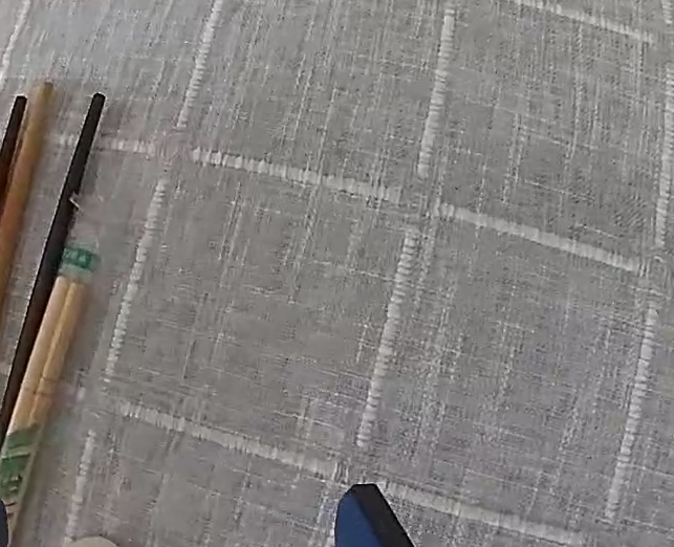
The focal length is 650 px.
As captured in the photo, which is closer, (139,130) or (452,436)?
(452,436)

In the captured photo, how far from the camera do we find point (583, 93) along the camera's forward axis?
174 mm

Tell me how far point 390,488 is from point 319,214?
0.240ft

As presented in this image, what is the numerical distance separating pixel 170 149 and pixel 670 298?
0.146 meters

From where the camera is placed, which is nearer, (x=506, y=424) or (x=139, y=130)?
(x=506, y=424)

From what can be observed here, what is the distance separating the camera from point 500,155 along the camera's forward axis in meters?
0.172

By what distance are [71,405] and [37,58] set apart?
11.5 centimetres

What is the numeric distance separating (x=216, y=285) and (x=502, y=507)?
95 millimetres

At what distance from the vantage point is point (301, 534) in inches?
6.11

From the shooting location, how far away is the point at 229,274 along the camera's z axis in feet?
0.558

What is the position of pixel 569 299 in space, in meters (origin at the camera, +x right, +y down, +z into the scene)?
(0.062, 0.006, 0.163)

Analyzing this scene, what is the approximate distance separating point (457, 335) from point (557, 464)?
42mm

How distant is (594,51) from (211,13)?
117 mm

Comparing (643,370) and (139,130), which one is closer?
(643,370)

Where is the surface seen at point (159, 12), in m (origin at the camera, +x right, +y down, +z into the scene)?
(-0.052, -0.084, 0.188)

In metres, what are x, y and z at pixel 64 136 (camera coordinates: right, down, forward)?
(-0.081, -0.043, 0.182)

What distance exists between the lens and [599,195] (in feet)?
0.552

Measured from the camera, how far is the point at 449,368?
6.38 inches

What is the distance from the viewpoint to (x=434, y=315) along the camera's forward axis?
6.49 inches

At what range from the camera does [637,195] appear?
6.61 inches

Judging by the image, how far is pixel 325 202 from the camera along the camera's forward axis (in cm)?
17.3
